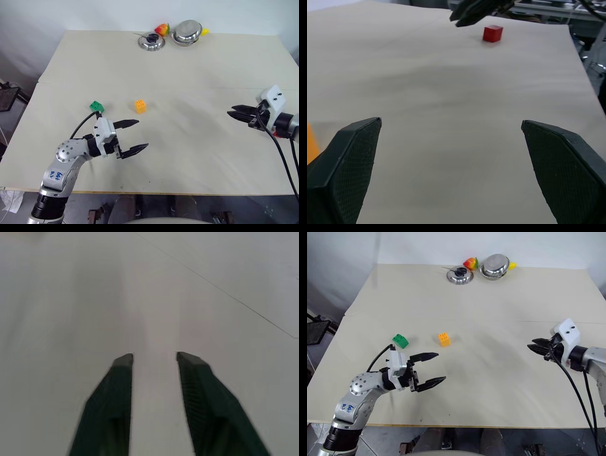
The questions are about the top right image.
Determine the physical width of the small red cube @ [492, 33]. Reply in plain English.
My estimate is 4.5 cm.

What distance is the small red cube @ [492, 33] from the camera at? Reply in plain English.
I'd estimate 48.1 cm.

